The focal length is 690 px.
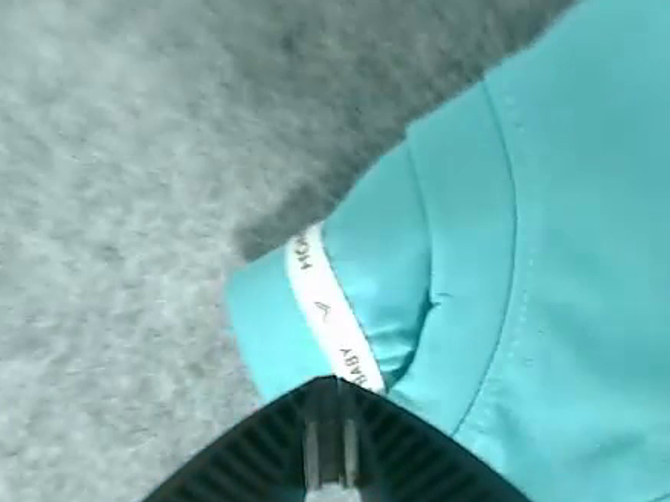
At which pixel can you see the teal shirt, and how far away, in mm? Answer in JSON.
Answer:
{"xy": [624, 292], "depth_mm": 163}

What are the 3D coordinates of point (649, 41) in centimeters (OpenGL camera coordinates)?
(7.1, 4.7, -15.4)

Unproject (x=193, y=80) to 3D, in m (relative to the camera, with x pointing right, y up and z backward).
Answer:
(-0.034, 0.041, -0.169)

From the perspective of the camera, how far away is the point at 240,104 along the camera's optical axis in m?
0.169

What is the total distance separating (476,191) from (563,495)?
84 millimetres

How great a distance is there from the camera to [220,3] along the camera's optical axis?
0.163 m

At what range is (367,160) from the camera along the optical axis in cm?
17.0

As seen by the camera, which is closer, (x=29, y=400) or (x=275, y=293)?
(x=275, y=293)

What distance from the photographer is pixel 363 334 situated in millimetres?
172

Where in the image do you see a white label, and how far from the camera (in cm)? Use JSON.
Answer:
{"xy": [324, 313], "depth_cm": 17.4}

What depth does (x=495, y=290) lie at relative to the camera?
0.164 metres

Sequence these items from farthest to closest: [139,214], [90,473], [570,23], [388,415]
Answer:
[90,473] → [139,214] → [570,23] → [388,415]

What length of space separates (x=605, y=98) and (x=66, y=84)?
0.128 metres

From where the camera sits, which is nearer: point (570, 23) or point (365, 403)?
point (365, 403)

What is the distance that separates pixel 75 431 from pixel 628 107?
0.171 m

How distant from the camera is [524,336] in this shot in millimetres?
167

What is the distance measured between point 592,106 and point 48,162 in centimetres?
13.4

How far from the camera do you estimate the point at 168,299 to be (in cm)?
18.7

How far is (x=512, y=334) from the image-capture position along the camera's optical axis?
0.167 metres
